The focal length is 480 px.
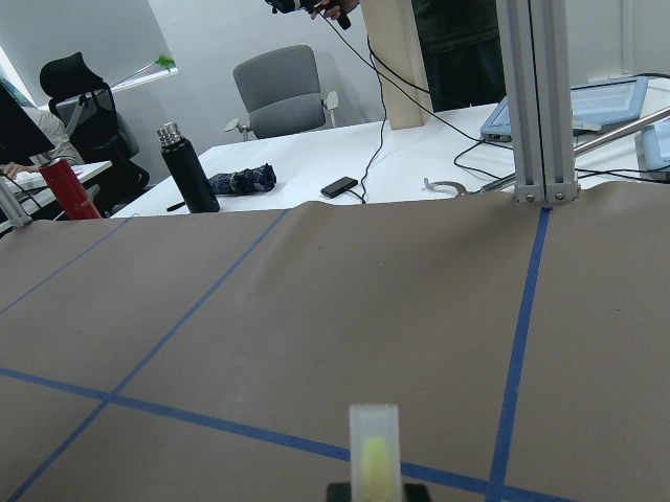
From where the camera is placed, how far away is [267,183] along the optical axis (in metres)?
1.19

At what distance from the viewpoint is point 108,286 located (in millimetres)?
758

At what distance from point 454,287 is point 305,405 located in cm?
19.6

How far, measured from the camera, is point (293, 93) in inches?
101.08

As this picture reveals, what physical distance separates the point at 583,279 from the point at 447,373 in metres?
0.17

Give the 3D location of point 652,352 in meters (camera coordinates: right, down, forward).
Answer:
(0.243, 0.079, 0.368)

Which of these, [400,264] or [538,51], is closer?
[538,51]

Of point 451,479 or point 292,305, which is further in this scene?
point 292,305

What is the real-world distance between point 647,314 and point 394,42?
37.31 inches

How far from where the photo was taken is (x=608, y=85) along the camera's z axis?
1.03 meters

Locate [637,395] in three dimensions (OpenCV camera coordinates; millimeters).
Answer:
(215, 104, 342)

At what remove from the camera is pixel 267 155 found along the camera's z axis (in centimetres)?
144.4

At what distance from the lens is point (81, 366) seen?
58.6cm

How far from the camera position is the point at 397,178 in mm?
1027

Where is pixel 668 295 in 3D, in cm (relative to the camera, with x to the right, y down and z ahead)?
(28.4, 3.9, 41.0)

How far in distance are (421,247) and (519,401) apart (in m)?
0.25

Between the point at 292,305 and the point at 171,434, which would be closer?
the point at 171,434

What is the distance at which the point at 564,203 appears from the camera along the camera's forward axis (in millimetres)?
570

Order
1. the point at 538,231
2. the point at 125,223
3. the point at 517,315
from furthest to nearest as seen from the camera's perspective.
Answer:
the point at 125,223 → the point at 538,231 → the point at 517,315

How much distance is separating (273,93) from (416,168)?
1.75 metres

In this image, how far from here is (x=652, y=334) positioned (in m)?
0.38

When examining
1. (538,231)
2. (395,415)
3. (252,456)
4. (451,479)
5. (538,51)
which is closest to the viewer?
(395,415)

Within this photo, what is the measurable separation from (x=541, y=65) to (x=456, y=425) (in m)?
0.37
